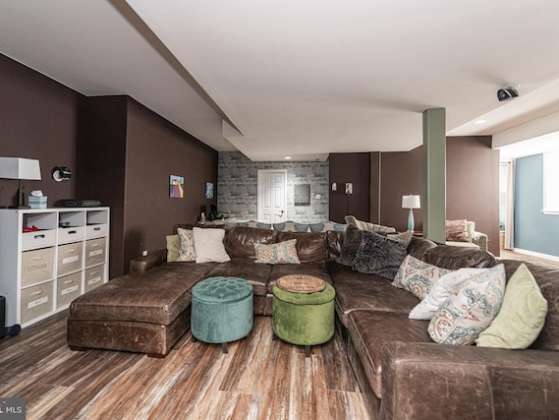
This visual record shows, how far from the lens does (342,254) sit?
3214 millimetres

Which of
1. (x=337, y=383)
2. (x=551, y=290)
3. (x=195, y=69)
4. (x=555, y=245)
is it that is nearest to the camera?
(x=551, y=290)

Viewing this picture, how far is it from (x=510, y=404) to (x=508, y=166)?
7.88 meters

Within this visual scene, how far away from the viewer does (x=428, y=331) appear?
1513mm

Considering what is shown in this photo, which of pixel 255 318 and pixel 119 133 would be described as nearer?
pixel 255 318

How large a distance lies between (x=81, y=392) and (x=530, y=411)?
7.49ft

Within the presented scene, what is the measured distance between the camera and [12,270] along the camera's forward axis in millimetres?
2318

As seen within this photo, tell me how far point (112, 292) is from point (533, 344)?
2.68 m

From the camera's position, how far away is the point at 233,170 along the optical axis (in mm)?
7658

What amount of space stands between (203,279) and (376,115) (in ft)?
10.3

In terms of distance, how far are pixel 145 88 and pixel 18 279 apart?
8.33ft

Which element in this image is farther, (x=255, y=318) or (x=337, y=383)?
(x=255, y=318)

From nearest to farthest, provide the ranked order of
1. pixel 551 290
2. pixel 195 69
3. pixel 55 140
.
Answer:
pixel 551 290
pixel 195 69
pixel 55 140

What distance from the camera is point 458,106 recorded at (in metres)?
3.35

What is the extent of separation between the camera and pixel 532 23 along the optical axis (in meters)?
1.80

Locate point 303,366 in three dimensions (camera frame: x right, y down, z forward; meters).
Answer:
(0.17, 1.15, 1.93)

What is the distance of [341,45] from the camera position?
2.06m

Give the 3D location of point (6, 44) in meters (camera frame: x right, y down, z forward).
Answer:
(-2.59, -1.56, 2.39)

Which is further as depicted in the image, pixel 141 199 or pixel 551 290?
pixel 141 199

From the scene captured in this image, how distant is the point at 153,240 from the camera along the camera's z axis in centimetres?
438

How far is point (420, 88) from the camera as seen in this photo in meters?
2.82

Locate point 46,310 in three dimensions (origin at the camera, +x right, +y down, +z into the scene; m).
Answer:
(-2.42, 1.04, 2.65)

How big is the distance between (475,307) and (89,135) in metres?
4.56
